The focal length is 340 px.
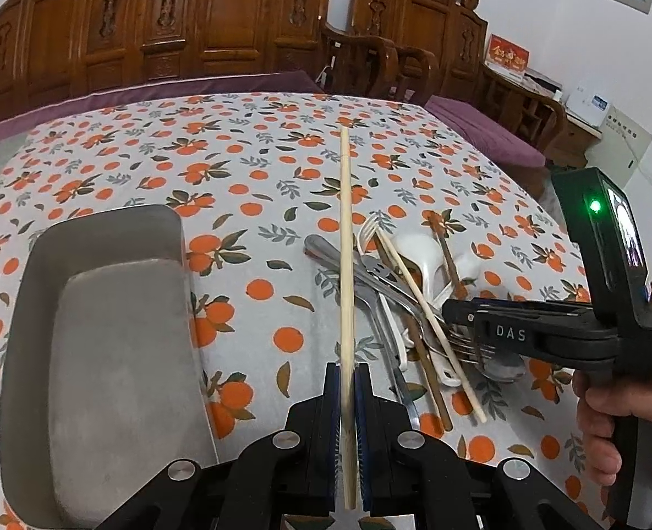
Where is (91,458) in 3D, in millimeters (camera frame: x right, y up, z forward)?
(-142, -110, 140)

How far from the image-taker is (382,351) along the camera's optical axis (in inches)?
9.30

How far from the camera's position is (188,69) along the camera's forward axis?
0.993m

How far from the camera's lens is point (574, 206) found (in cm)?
13.6

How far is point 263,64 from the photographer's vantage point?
1.080 meters

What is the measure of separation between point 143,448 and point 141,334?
81mm

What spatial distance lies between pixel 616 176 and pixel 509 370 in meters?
1.752

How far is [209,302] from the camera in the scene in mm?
241

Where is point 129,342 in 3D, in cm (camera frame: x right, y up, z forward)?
(-13.7, -5.0, 20.0)

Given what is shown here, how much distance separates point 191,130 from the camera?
0.443 metres

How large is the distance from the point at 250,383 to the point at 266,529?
160mm

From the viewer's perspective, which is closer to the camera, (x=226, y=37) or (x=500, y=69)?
(x=226, y=37)

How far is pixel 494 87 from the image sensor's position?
127.3 cm

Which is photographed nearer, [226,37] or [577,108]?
[226,37]

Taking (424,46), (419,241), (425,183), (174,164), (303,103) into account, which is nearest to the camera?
(419,241)

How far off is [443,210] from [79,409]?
0.412 metres

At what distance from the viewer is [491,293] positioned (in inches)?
11.88

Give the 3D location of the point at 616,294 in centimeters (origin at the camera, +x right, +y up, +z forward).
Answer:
(13.6, -1.1, 11.5)

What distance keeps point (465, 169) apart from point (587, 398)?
451 millimetres

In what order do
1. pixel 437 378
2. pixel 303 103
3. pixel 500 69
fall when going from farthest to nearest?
1. pixel 500 69
2. pixel 303 103
3. pixel 437 378

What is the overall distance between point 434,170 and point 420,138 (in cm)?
12.3

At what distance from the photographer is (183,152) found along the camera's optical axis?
393mm

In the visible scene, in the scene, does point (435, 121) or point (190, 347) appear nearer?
point (190, 347)
